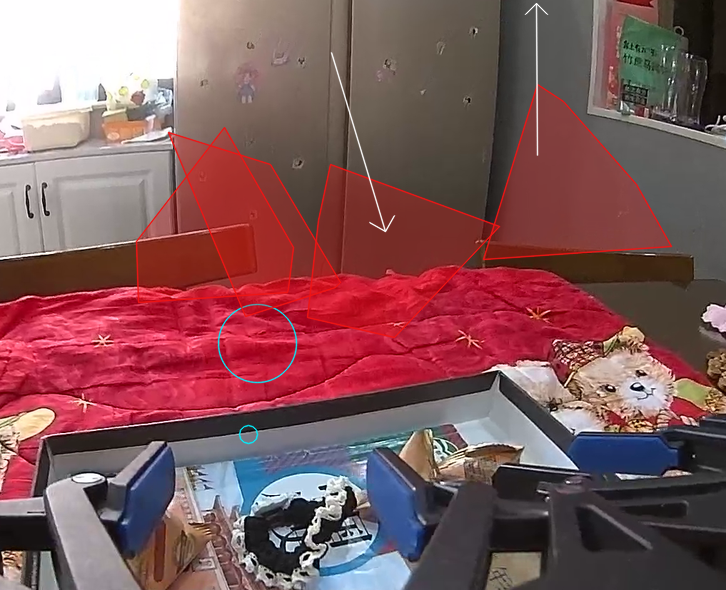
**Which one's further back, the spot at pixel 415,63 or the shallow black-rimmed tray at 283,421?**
the spot at pixel 415,63

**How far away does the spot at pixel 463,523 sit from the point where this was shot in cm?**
around 9 centimeters

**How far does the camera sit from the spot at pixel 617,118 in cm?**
around 116 centimeters

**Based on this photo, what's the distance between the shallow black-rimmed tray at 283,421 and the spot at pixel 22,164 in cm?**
around 159 centimeters

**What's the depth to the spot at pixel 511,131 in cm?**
around 153 centimeters

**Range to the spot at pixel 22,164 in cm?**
around 142 centimeters

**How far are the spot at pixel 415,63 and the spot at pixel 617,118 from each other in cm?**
around 57 centimeters

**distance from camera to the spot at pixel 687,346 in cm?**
around 58 centimeters

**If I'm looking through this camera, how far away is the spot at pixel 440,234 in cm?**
around 159 centimeters

